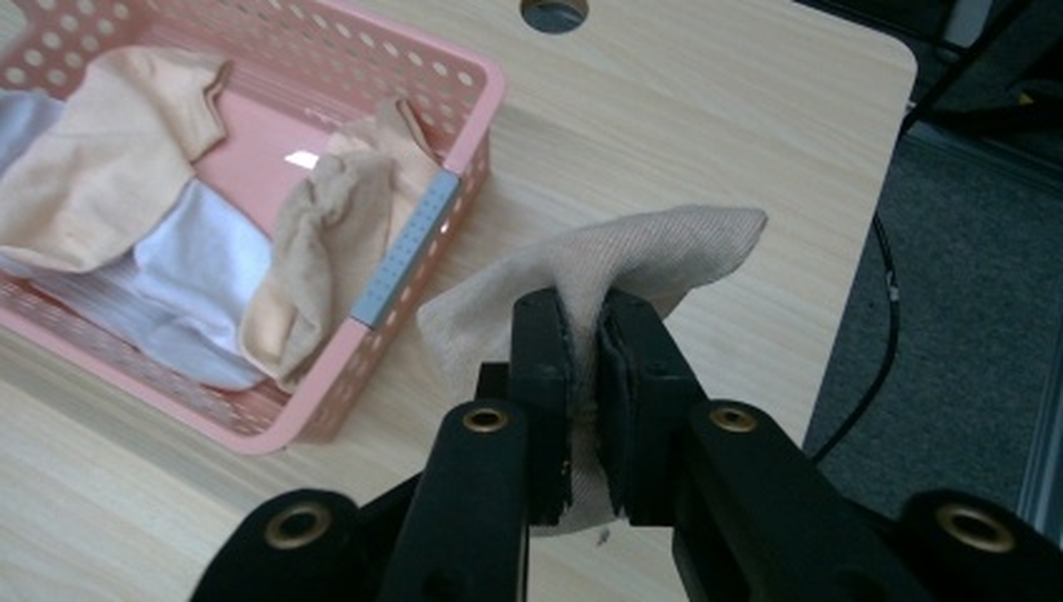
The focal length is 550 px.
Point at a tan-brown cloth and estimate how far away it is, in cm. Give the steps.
Pixel: (94, 181)
Opposite edges: (62, 116), (173, 203)
Size in pixels = sqrt((173 - 62)^2 + (203 - 116)^2) = 141 px
True size ≈ 8.1 cm
Distance from the camera = focal length * true size / size in pixels = 550 * 8.1 / 141 = 31.6 cm
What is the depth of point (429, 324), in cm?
16.2
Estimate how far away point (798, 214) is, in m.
0.338
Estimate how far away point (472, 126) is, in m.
0.257
